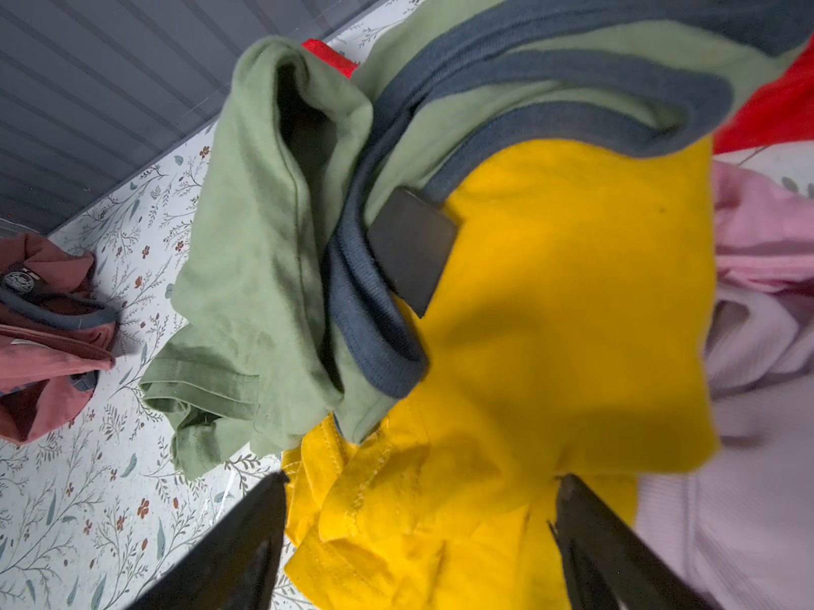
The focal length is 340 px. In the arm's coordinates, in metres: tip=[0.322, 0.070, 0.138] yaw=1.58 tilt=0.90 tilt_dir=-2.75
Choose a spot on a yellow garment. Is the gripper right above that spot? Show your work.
Yellow garment: pixel (562, 327)
Where the gripper would land: (466, 474)
Gap right in the image: about 0.042 m
Gap up in the image: about 0.044 m
Image right, in the arm's axes = (cos(yaw), sin(yaw)) = (cos(1.58), sin(1.58)) = (-0.009, 1.000)
Image up, in the arm's axes = (-sin(yaw), cos(yaw)) = (-1.000, -0.009)
Move = gap right * image right + gap up * image up = 0.042 * (-0.009, 1.000) + 0.044 * (-1.000, -0.009) = (-0.044, 0.042) m
Target = tip + move = (0.322, 0.070) + (-0.044, 0.042) = (0.278, 0.112) m
Distance to move = sqrt((-0.044)^2 + 0.042^2) = 0.061 m
Lined up (within 0.02 m)? 0.061 >= 0.02, so no
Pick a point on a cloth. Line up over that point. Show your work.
Cloth: pixel (793, 109)
Where the gripper would land: (466, 474)
Gap right in the image: about 0.167 m
Gap up in the image: about 0.162 m
Image right, in the arm's axes = (cos(yaw), sin(yaw)) = (cos(1.58), sin(1.58)) = (-0.009, 1.000)
Image up, in the arm's axes = (-sin(yaw), cos(yaw)) = (-1.000, -0.009)
Move = gap right * image right + gap up * image up = 0.167 * (-0.009, 1.000) + 0.162 * (-1.000, -0.009) = (-0.164, 0.166) m
Target = tip + move = (0.322, 0.070) + (-0.164, 0.166) = (0.158, 0.236) m
Distance to move = sqrt((-0.164)^2 + 0.166^2) = 0.233 m
Lined up before moving (within 0.02 m)? 0.233 >= 0.02, so no
